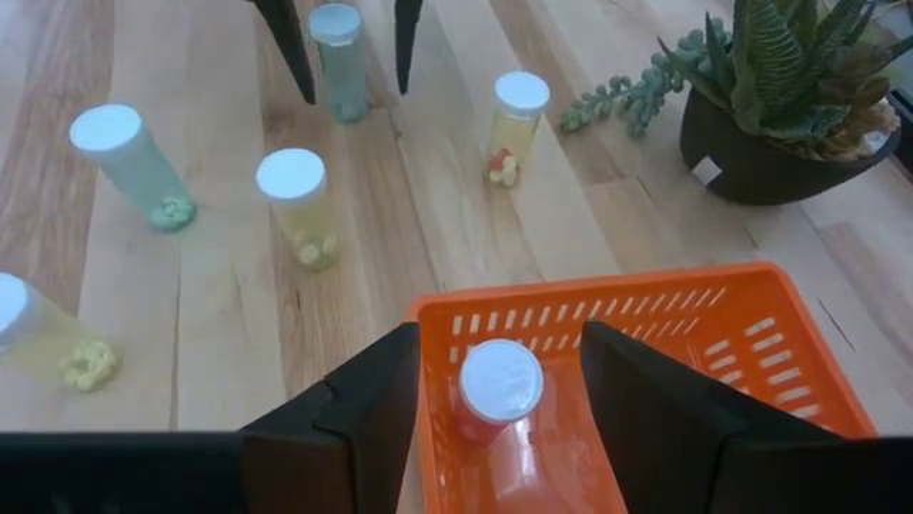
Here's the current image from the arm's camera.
One statement says the green plant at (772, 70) is right of the image centre; another says it is left. Which should be rejected, the second or the first?

the second

To get the green plant more centred, should the arm rotate the camera a bit left?

no

